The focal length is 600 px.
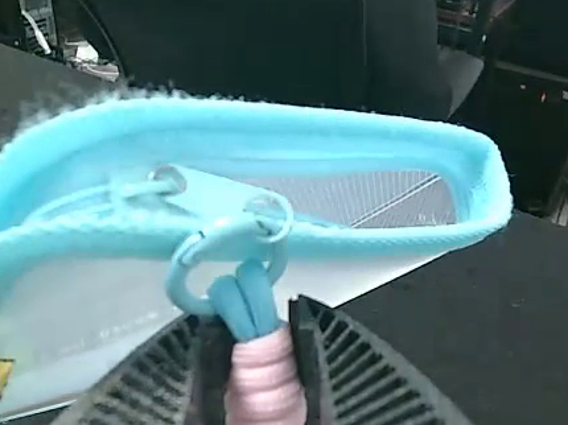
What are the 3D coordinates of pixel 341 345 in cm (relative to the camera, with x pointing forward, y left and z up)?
(11.0, -1.1, -2.4)

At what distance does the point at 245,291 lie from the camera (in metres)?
0.117

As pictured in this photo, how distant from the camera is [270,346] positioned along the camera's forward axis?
4.65 inches

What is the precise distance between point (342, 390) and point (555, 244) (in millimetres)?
341

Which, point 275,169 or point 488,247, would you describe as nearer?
point 275,169

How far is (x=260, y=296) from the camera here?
11.8 centimetres

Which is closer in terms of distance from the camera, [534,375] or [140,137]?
[140,137]

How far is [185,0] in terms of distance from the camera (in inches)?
23.12

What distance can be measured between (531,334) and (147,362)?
0.285 metres

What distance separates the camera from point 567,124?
133.6cm

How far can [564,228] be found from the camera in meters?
0.408

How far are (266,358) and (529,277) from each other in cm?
29.5

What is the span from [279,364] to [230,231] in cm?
2.9

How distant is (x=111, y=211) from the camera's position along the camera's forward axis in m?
0.118

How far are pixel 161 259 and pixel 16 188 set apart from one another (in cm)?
3.1

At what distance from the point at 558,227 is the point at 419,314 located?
14.0 centimetres

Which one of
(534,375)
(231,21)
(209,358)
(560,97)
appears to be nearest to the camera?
(209,358)

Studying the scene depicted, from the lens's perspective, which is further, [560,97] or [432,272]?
[560,97]

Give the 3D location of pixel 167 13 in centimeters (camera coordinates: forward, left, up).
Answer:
(61.3, 11.9, 20.3)

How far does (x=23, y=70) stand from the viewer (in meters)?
0.557

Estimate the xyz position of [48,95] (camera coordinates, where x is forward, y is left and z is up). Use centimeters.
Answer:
(52.3, 20.4, 10.1)

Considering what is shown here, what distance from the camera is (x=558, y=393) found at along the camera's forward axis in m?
0.303

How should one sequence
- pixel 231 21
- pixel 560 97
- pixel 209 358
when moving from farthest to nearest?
pixel 560 97 → pixel 231 21 → pixel 209 358
